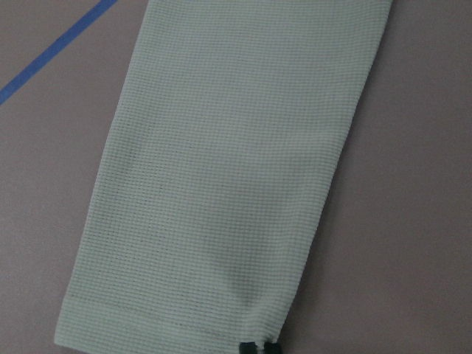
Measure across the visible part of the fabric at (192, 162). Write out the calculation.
Actual size ~ 12.9 cm
Endpoints: (108, 137), (323, 202)
Size in the image = sqrt((323 - 108)**2 + (202 - 137)**2) = 225 px
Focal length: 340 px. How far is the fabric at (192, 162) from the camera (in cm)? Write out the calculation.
Depth = focal length * actual size / size in the image = 340 * 12.9 / 225 = 19.5 cm
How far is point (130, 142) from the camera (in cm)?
20.0
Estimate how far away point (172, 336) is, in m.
0.170
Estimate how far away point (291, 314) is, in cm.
16.3
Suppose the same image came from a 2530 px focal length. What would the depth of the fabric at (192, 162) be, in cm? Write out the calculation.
Depth = focal length * actual size / size in the image = 2530 * 12.9 / 225 = 145.1 cm
